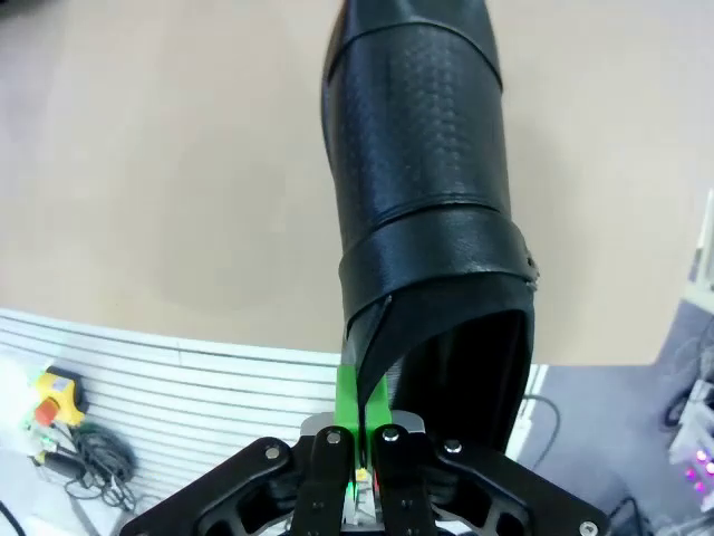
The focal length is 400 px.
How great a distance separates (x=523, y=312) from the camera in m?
0.119

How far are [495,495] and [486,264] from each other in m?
0.064

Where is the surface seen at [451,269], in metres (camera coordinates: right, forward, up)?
(0.027, 0.114, 0.002)

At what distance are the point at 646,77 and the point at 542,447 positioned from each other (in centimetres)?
177.0

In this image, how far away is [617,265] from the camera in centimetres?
33.4

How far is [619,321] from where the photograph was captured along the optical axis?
357 millimetres

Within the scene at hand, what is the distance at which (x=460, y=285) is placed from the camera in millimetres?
114

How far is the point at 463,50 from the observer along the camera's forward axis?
13.0cm

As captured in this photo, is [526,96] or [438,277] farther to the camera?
[526,96]

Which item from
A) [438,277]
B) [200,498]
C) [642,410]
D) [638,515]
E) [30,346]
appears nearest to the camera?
[200,498]

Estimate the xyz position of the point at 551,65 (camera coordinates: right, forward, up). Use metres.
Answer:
(0.157, 0.270, 0.169)

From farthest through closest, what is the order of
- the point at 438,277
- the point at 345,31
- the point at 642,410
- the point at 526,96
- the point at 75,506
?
the point at 642,410 → the point at 75,506 → the point at 526,96 → the point at 345,31 → the point at 438,277

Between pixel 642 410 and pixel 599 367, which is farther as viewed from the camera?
pixel 642 410

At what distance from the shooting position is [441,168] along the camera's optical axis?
0.123 metres

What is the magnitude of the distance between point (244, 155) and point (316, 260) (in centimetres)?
10.5

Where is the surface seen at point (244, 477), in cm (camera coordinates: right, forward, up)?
(-2.7, 8.7, -4.9)

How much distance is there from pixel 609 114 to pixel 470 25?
232 millimetres

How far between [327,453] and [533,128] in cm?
29.5

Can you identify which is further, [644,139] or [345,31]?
[644,139]

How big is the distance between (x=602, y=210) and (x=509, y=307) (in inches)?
10.84

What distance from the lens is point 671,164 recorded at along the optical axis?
0.961 ft

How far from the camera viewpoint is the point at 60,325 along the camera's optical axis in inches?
21.13

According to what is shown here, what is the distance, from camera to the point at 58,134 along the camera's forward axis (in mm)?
294
